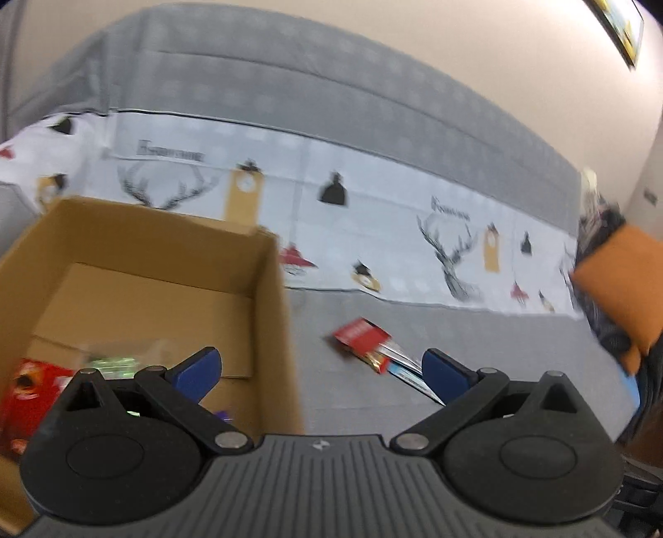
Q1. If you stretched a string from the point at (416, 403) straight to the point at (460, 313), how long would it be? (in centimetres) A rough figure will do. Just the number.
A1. 26

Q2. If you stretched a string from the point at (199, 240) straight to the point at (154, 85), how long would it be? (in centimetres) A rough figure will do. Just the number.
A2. 35

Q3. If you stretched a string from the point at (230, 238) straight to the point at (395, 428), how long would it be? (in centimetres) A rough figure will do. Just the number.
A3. 30

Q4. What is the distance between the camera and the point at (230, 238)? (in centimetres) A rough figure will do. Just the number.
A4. 33

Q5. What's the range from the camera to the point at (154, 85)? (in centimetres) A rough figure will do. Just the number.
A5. 41

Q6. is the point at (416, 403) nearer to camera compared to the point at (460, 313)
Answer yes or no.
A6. Yes.

